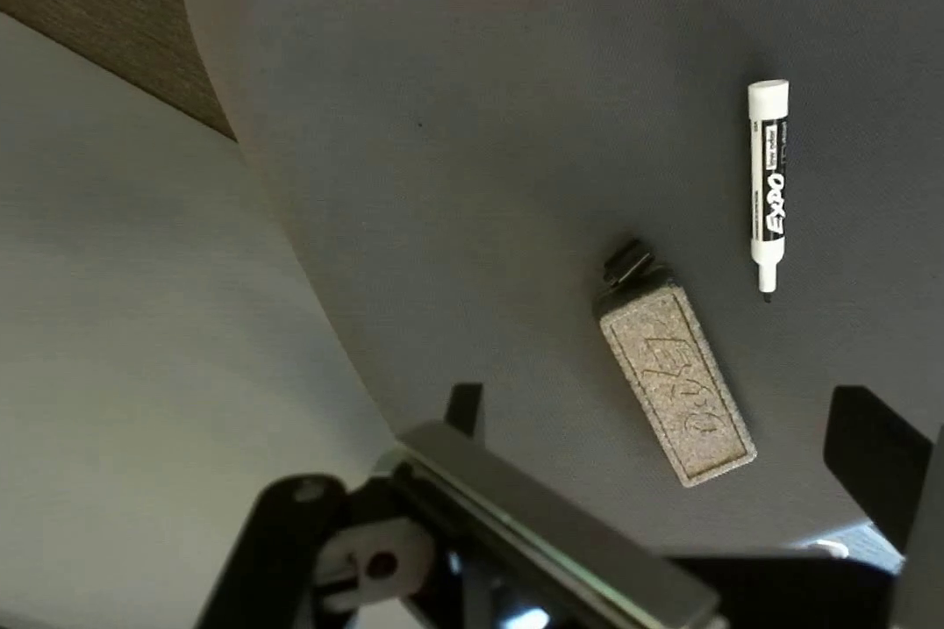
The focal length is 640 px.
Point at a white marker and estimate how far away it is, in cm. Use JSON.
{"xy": [766, 90], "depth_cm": 31.2}
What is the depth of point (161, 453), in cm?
49.0
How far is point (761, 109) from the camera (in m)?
0.315
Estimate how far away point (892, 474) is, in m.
0.135
